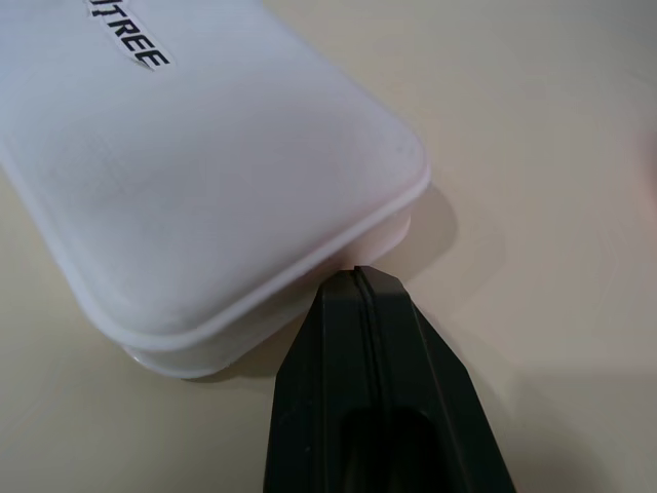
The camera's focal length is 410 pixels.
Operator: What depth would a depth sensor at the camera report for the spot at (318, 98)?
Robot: 10.0 cm
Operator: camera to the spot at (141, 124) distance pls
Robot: 9.2 cm
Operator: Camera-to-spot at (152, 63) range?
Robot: 10.3 cm
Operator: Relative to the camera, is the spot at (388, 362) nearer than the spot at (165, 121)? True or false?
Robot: True
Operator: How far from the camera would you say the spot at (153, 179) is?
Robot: 8.3 cm
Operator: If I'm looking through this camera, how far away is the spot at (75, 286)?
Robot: 7.5 cm
